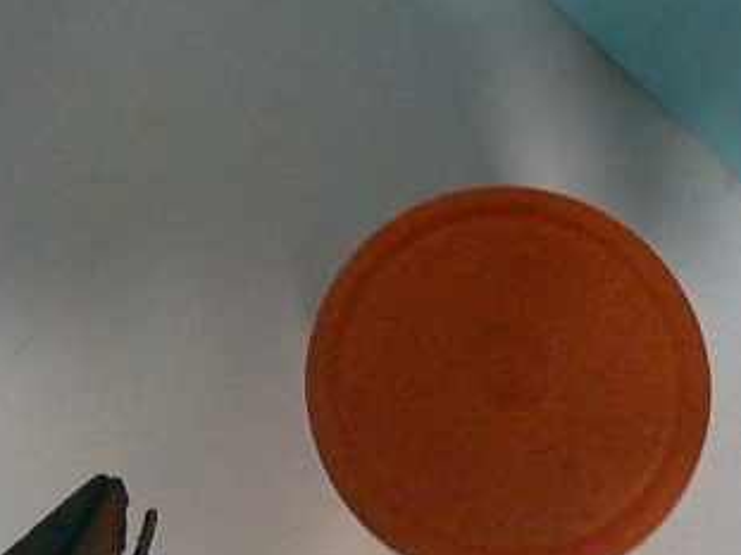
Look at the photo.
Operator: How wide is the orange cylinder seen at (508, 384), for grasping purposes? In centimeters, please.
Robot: 4.6 cm
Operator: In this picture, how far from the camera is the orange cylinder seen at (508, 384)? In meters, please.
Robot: 0.107 m
